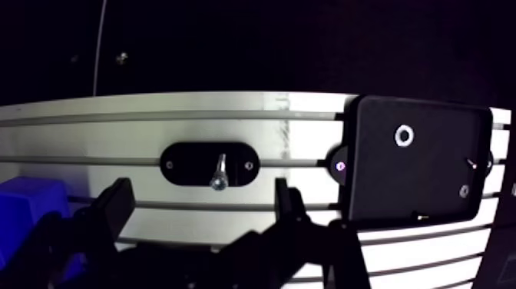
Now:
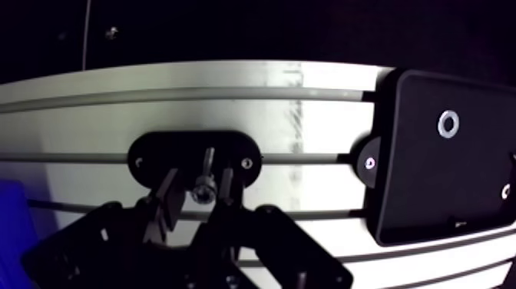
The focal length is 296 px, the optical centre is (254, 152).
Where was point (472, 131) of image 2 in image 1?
[426, 140]
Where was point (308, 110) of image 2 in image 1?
[293, 127]
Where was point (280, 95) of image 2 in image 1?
[273, 116]
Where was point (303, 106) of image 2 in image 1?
[290, 124]
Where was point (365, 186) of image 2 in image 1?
[338, 184]
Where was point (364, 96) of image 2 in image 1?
[336, 116]
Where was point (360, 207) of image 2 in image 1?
[336, 201]
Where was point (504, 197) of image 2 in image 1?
[463, 195]
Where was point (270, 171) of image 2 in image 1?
[266, 171]
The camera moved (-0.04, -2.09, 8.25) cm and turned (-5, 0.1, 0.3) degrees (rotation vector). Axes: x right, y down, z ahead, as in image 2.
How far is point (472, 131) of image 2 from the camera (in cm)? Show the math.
Same point in image 1: (426, 140)
Lens distortion: too large to triangulate
Estimated depth ≈ 21.5 cm
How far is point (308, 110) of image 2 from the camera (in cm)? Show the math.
Same point in image 1: (293, 127)
Lens distortion: small
With the camera's turn undone = (293, 127) rotated by (5, -0.1, -0.3) degrees = (293, 101)
Shift in x = 293 − 308 = -15 px
Pixels from centre = 293 − 254 = 39 px
Depth = (focal length × move right − pixels from centre × move ahead) / shift = (296 × (-0.04) − 39 × 8.25) / (-15) = (-11.84 − 321.75) / (-15) = -333.59 / (-15) = 22.2 cm
